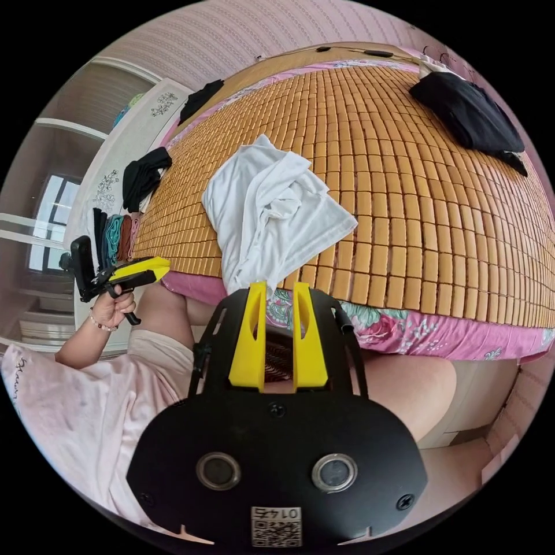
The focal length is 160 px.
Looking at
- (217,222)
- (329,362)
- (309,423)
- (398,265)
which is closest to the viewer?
(309,423)

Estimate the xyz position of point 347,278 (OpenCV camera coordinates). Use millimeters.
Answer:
(92, -6, 197)

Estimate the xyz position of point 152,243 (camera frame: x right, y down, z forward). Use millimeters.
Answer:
(-480, -154, 514)

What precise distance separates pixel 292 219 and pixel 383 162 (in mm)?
179

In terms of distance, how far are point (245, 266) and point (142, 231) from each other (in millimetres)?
748

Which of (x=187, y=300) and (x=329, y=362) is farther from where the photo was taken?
(x=187, y=300)

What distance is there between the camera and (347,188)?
0.666 ft

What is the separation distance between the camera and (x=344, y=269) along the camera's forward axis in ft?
0.657

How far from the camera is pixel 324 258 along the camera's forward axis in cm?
21.4

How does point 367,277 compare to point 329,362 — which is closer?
point 329,362

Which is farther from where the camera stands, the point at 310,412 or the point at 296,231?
the point at 296,231

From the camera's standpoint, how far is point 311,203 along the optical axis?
22.0 centimetres

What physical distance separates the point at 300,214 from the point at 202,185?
1.124 ft

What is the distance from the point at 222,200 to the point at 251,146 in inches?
5.62

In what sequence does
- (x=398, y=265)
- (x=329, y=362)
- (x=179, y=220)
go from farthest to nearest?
(x=179, y=220), (x=398, y=265), (x=329, y=362)

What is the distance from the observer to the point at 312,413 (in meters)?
0.042

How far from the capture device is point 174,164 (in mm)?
561

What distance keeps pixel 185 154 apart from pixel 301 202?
0.693 meters

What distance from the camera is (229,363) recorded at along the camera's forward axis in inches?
2.51

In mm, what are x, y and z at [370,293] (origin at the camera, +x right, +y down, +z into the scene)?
(118, 13, 181)

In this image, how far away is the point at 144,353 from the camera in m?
0.280

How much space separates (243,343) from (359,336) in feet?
0.605

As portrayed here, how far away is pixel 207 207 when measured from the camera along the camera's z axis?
0.336 metres
